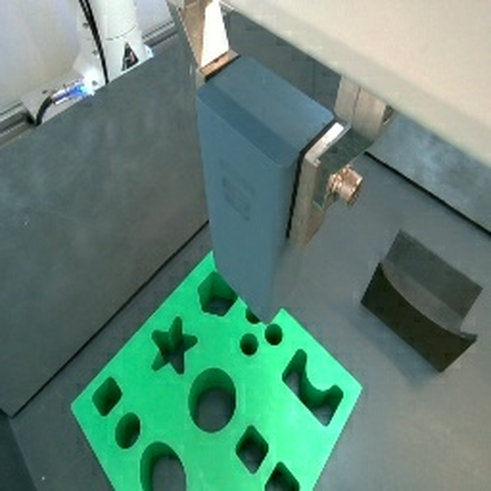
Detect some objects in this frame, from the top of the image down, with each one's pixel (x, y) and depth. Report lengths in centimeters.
1. black curved block: [444, 280]; 40.4 cm
2. green shape sorter board: [244, 403]; 32.3 cm

